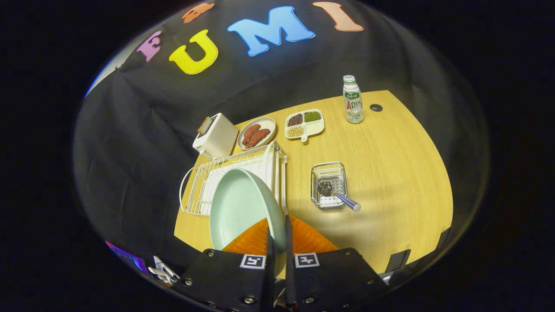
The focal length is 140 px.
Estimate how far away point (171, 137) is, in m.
0.832
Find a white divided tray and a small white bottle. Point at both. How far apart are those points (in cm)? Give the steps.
White divided tray: pixel (305, 124), depth: about 52.6 cm
Small white bottle: pixel (353, 99), depth: about 35.8 cm
Offset in the image plane: about 13.9 cm
Depth offset = 52.6 - 35.8 = 16.8 cm
Straight-line distance = sqrt(offset in the image plane^2 + depth offset^2) = sqrt(13.9^2 + 16.8^2) = 21.8 cm
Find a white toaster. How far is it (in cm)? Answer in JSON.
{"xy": [215, 135], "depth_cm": 55.8}
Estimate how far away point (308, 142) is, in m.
0.487
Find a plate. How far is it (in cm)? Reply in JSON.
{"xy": [240, 208], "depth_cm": 20.9}
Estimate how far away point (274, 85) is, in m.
0.641
